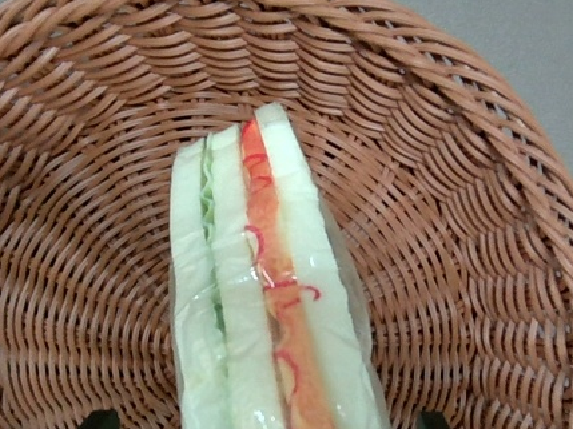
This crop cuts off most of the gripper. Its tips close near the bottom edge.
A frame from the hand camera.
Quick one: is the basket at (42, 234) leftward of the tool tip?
Yep
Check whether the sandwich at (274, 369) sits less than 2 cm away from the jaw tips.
Nope
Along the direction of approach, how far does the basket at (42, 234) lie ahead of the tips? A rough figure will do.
Still 7 cm.
